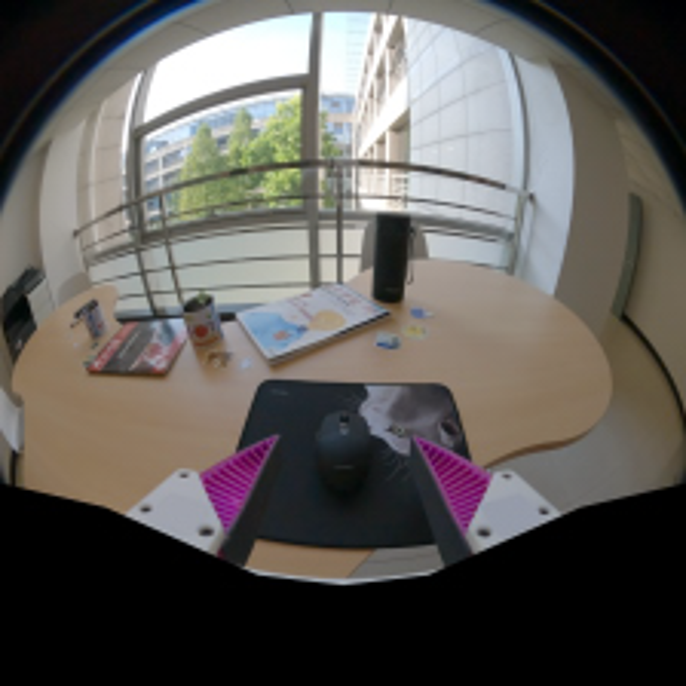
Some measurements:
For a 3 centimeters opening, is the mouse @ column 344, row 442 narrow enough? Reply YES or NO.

NO

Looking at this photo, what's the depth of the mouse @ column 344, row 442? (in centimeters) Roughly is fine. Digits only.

27

